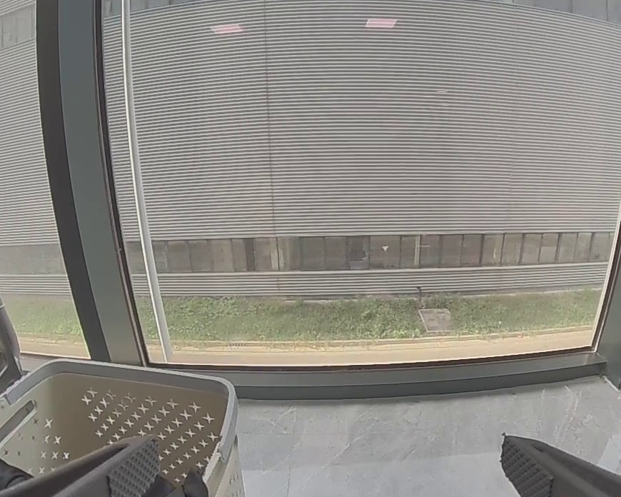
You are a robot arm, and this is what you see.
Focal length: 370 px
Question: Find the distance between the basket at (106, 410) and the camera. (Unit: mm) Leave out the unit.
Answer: 574

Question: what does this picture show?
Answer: a plastic basket sits on a grey floor by a big window, with a ribbed grey building outside and the gripper's dark fingers at the bottom.

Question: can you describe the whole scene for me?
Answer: the camera is looking out through a large dark-framed window at a building with grey ribbed walls, a strip of grass and a pale pole. inside, there's a beige basket with a grey rim on the left, standing on a grey marbled floor. two dark gripper fingers poke in from the bottom corners.

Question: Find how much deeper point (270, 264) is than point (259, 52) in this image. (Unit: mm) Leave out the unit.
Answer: 161

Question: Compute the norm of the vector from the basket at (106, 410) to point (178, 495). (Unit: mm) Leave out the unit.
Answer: 348

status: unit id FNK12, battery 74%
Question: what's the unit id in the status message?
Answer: the unit id is FNK12.

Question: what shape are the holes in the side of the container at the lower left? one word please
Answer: crosses

